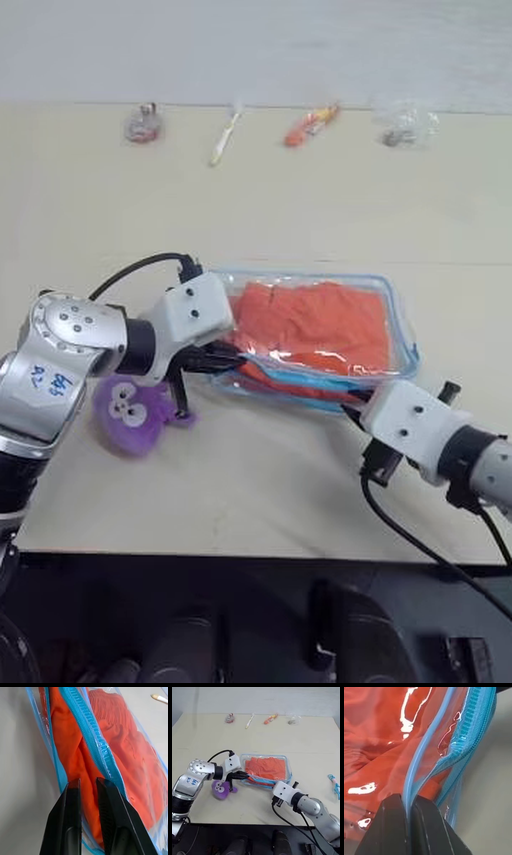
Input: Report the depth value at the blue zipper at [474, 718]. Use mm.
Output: The blue zipper at [474, 718] is at a depth of 125 mm.
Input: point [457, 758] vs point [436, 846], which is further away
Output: Given point [457, 758] and point [436, 846], the farther one from the lens is point [457, 758].
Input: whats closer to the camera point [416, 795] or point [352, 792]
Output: In the comparison between point [416, 795] and point [352, 792], the closer to the camera is point [416, 795].
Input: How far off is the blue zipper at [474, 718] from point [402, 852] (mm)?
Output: The segment joining point [402, 852] and the blue zipper at [474, 718] has a length of 85 mm.
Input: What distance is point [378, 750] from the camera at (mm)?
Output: Along the camera's viewing axis, point [378, 750] is 148 mm out.
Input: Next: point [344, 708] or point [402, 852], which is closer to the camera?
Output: From the camera's viewpoint, the closer of point [344, 708] and point [402, 852] is point [402, 852].
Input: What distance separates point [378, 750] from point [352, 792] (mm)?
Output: Point [352, 792] lies at a distance from point [378, 750] of about 34 mm.
